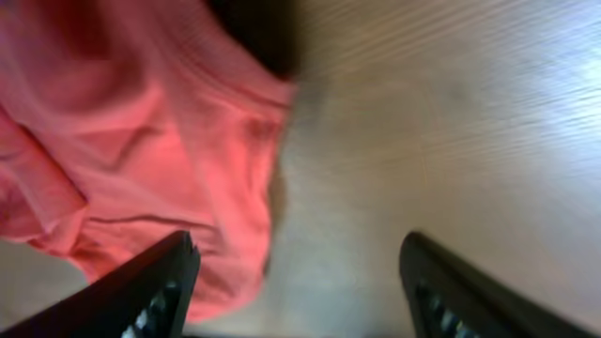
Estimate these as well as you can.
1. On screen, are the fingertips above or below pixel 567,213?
below
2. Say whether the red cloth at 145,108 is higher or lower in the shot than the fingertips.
higher
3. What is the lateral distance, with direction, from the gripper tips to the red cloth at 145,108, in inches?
left 2.7 inches
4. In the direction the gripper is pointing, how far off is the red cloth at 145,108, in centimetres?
6.3 centimetres
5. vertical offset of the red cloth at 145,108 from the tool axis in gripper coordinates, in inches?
up 1.5 inches
